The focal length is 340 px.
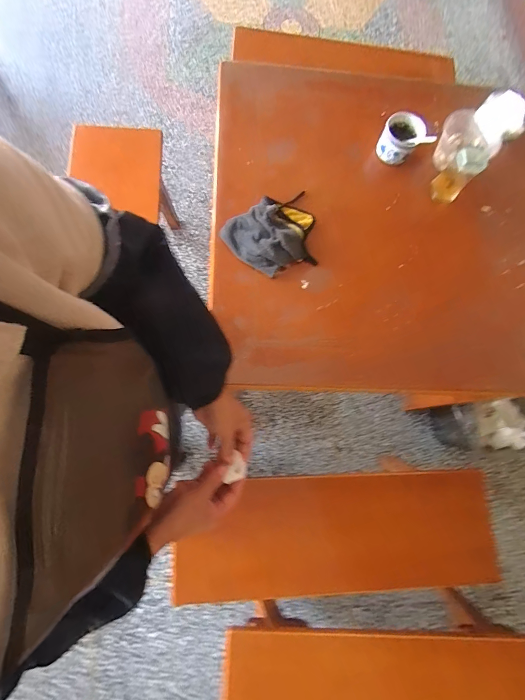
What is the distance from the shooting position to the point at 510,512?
55.34 inches

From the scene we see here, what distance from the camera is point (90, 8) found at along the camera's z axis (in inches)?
71.82

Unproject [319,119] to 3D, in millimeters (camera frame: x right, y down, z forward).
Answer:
(152, -630, 952)

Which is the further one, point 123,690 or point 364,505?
point 123,690

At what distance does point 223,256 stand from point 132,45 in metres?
1.84

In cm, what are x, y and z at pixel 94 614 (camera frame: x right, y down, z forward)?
(-18.1, 28.4, 35.0)

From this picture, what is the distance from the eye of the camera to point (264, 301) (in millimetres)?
759

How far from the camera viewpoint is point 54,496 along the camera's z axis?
19.6 centimetres

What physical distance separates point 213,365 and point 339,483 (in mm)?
674

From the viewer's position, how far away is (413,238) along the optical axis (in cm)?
85.5

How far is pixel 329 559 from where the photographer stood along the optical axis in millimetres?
868

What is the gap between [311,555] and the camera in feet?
2.85

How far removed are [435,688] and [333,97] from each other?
154.2 cm

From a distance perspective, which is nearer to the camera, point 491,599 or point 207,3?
point 491,599

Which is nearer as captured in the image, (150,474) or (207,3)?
(150,474)

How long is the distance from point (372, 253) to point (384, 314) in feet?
0.50

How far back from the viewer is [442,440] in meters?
1.42

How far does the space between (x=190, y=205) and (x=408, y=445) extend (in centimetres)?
141.4

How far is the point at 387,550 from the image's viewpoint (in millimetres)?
892

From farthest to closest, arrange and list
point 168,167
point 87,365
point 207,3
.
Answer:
point 207,3
point 168,167
point 87,365

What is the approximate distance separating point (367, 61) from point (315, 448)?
162.2 cm

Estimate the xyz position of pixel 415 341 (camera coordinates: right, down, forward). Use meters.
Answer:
(0.334, -0.017, 0.772)

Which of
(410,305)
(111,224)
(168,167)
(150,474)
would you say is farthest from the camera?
(168,167)
